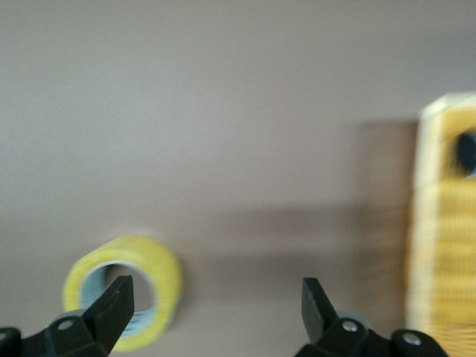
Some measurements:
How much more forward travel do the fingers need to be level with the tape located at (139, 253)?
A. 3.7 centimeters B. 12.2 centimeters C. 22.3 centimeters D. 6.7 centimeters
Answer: B
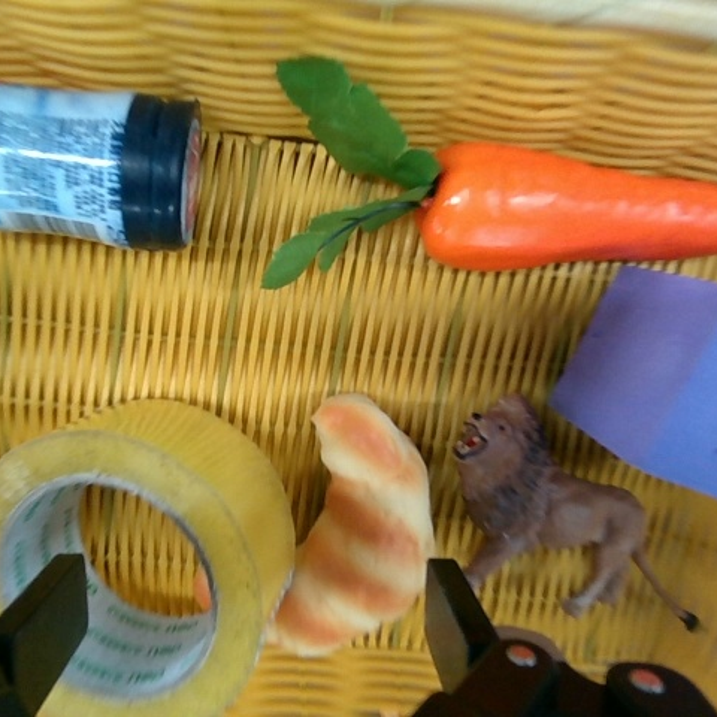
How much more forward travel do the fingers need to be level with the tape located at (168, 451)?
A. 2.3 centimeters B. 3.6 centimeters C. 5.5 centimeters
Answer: A
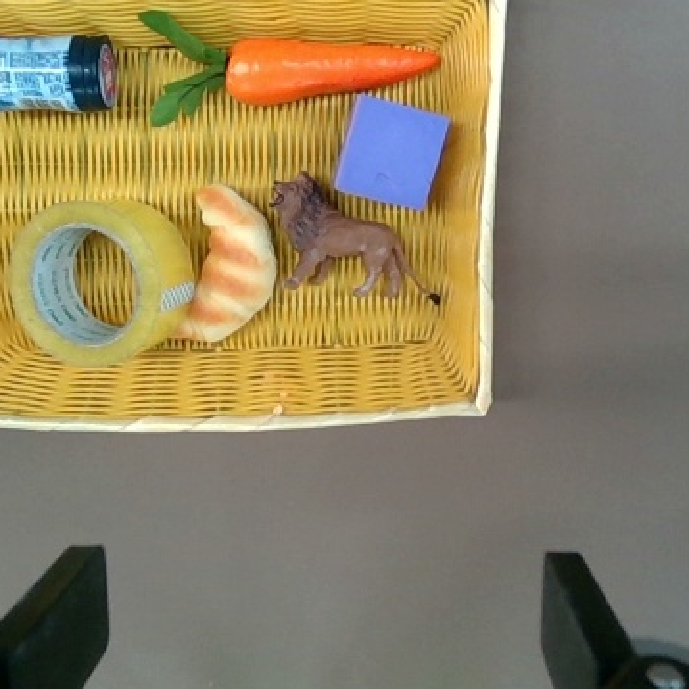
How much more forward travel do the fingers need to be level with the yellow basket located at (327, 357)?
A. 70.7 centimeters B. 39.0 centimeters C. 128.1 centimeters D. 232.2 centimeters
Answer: B
